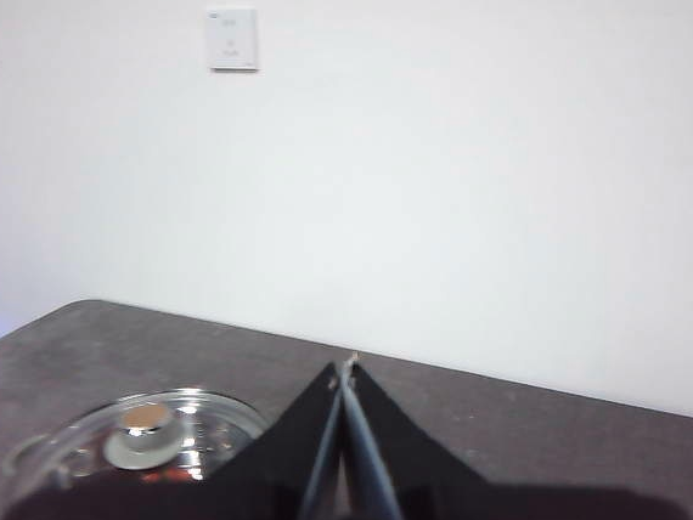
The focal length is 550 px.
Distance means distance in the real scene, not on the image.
pixel (237, 309) distance from pixel (435, 307): 15.0 inches
range to pixel (435, 307): 35.2 inches
camera-to-pixel (237, 309) distance: 40.9 inches
distance from camera to pixel (559, 349): 33.2 inches
